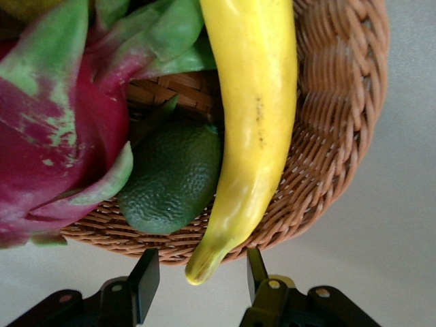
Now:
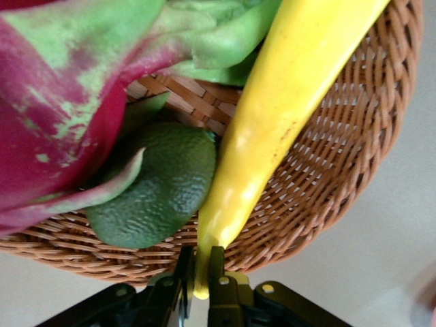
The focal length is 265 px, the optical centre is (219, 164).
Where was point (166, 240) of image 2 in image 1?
[194, 224]
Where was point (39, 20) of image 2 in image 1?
[9, 65]
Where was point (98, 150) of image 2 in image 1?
[98, 151]
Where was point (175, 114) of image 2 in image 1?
[181, 109]
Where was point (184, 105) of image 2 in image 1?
[188, 101]
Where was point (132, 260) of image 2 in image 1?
[166, 242]
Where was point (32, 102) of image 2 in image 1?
[26, 123]
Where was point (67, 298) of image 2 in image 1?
hidden
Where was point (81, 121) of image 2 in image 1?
[68, 130]
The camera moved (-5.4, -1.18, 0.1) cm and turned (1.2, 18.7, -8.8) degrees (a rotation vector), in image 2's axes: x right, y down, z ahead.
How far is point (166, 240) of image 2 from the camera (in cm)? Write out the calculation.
Match in image 1: (194, 224)
Lens distortion: small
Corrected for the turn = (194, 224) rotated by (-1.2, -18.7, 8.8) degrees = (90, 224)
Shift in x = 90 - 166 = -76 px
Pixels from centre = 90 - 219 = -129 px
Depth = (focal length * move right - pixels from centre * move ahead) / shift = (265 * (-5.4) - (-129) * 0.1) / (-76) = (-1431 - (-12.9)) / (-76) = -1418.1 / (-76) = 18.7 cm
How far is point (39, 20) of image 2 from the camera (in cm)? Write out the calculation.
Match in image 1: (9, 65)
Lens distortion: small
Corrected for the turn = (9, 65) rotated by (-1.2, -18.7, 8.8) degrees = (-156, -20)
Shift in x = -156 - 39 = -195 px
Pixels from centre = -156 - 219 = -375 px
Depth = (focal length * move right - pixels from centre * move ahead) / shift = (265 * (-5.4) - (-375) * 0.1) / (-195) = (-1431 - (-37.5)) / (-195) = -1393.5 / (-195) = 7.1 cm
